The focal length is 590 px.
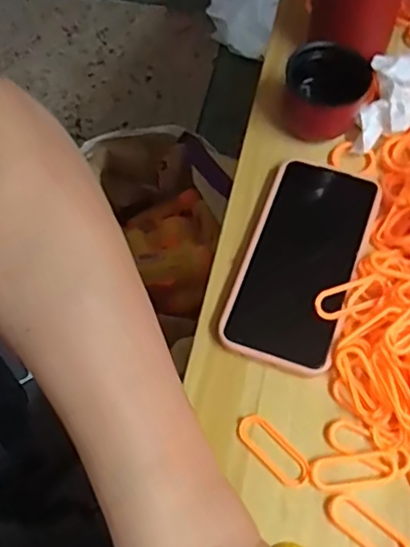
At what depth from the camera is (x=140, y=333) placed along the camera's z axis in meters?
0.246

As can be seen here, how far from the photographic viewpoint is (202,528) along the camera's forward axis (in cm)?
22.3

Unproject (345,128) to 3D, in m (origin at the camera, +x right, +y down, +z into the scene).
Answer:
(0.111, -0.115, 0.474)

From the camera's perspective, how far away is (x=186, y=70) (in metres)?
1.486

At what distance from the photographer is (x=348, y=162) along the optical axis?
47.5cm

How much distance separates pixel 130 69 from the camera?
1.518 m

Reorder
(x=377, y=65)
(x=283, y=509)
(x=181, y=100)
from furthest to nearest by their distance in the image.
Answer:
1. (x=181, y=100)
2. (x=377, y=65)
3. (x=283, y=509)

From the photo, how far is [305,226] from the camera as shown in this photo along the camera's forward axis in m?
0.716

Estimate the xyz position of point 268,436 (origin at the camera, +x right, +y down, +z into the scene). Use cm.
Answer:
(4.1, 10.6, 37.7)

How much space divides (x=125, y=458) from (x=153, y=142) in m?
0.823

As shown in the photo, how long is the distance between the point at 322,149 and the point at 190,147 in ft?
1.786

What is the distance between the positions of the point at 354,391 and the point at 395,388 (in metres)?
0.026

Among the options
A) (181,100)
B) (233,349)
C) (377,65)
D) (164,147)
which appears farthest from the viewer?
(181,100)

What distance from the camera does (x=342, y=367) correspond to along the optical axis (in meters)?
0.384

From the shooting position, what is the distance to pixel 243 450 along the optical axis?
374 mm

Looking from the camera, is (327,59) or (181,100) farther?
(181,100)

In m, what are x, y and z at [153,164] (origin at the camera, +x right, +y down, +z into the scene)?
(-0.089, -0.187, 1.011)

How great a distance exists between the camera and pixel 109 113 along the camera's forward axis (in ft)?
4.798

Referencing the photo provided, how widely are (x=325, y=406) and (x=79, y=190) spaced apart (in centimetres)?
22.4

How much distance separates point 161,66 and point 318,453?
1309 millimetres

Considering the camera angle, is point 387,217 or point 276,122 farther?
point 276,122

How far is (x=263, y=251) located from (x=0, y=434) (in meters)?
0.367
